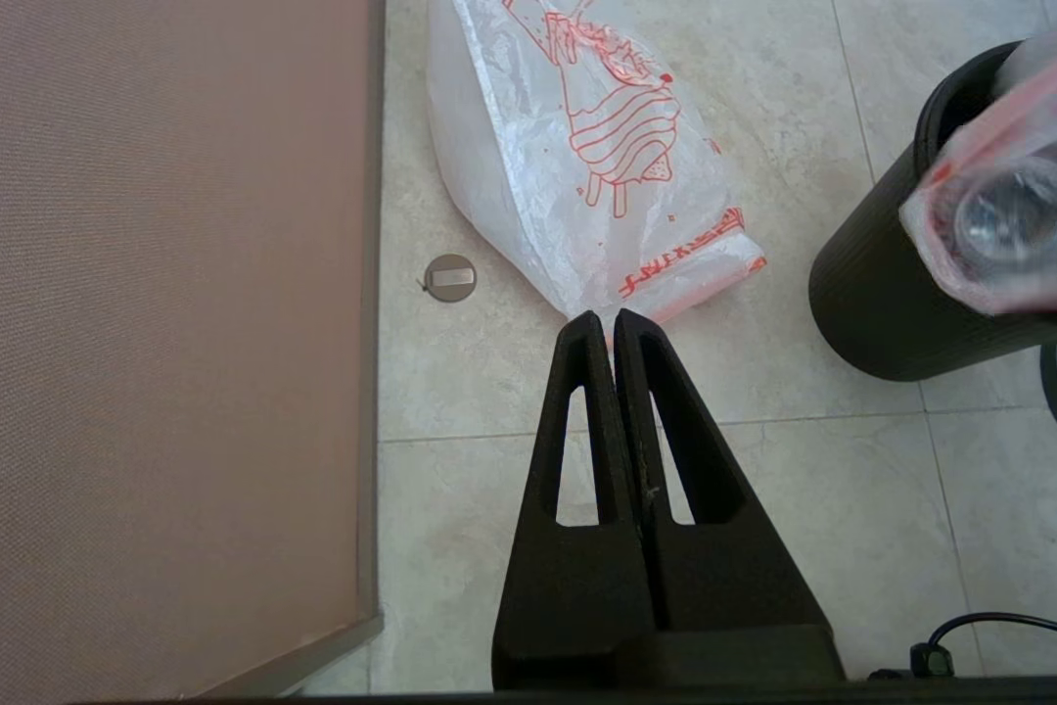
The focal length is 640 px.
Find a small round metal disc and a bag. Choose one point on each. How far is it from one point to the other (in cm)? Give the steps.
Small round metal disc: pixel (449, 272), depth: about 72.9 cm
Bag: pixel (575, 148), depth: about 67.2 cm
Difference across the image: about 19.0 cm
Depth difference = 72.9 - 67.2 = 5.7 cm
Total distance = sqrt(difference across the image^2 + depth difference^2) = sqrt(19.0^2 + 5.7^2) = 19.8 cm
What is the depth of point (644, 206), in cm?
66.7
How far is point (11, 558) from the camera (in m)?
0.239
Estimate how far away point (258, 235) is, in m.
0.449
